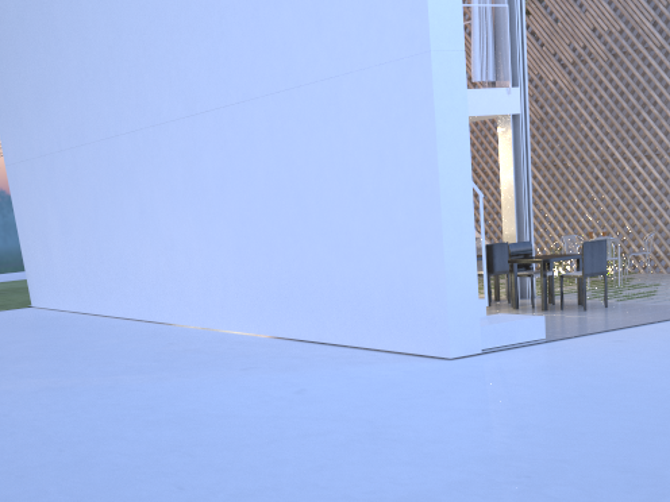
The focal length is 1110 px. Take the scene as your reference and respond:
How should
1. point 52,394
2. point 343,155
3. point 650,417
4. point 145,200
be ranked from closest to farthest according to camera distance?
point 650,417, point 52,394, point 343,155, point 145,200

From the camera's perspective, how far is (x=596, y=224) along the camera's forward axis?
32.5ft

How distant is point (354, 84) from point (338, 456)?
114 inches

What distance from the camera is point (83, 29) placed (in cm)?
953

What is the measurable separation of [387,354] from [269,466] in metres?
2.49

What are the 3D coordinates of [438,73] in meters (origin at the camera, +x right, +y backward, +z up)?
(0.48, -5.56, 0.76)

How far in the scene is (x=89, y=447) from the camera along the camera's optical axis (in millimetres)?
4211

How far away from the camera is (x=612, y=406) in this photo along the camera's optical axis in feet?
13.3

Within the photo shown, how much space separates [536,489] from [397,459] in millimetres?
636

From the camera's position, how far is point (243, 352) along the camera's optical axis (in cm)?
667

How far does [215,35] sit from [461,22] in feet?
7.52

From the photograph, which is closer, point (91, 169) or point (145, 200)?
point (145, 200)

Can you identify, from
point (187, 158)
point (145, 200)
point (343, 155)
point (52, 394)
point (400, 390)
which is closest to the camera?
point (400, 390)

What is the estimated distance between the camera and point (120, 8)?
8.78m

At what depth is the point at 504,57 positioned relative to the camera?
26.7 ft

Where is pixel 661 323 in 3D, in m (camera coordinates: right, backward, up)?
(1.81, -6.27, -0.38)

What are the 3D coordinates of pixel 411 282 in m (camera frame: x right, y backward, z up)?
(0.39, -5.84, -0.16)

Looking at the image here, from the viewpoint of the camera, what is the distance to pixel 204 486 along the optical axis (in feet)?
11.2

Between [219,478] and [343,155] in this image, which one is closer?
[219,478]

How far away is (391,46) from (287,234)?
1.53m

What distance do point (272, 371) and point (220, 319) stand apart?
2.25m

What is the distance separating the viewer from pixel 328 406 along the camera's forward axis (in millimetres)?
4603

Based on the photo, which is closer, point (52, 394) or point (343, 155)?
point (52, 394)
